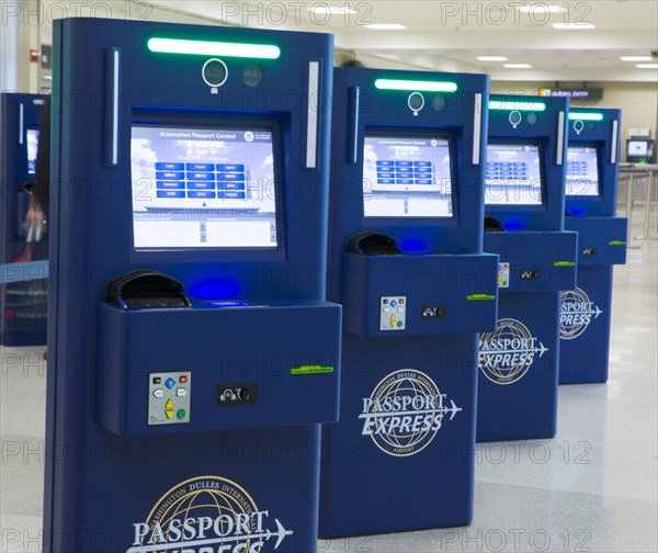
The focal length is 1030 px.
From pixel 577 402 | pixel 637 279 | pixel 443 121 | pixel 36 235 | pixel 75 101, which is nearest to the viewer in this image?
pixel 75 101

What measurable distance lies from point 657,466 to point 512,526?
104 centimetres

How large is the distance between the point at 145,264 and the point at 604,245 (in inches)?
150

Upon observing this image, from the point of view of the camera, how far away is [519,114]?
14.1 feet

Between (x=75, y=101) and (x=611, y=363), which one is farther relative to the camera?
(x=611, y=363)

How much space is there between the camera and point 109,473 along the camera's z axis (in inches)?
85.8

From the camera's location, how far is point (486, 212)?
172 inches

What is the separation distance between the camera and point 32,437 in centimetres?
427

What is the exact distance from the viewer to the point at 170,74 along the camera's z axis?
213 centimetres

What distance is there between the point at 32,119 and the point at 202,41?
423 centimetres

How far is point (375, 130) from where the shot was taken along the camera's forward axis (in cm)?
320

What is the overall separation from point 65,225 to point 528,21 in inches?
593

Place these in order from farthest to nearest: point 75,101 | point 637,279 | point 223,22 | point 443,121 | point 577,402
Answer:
1. point 223,22
2. point 637,279
3. point 577,402
4. point 443,121
5. point 75,101

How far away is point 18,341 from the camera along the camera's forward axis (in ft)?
20.6

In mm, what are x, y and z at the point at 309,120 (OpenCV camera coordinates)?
(-42, -344, 2270)

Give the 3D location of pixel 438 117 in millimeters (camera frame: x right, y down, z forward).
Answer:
(332, -483, 3143)

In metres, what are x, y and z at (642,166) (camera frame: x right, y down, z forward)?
(4.31, -1.52, 14.20)

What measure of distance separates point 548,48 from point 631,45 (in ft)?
4.39

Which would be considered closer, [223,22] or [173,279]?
[173,279]

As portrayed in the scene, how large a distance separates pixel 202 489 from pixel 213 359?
360 mm

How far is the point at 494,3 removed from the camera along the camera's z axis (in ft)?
45.6

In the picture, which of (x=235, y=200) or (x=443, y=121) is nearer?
(x=235, y=200)

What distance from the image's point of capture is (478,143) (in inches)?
126
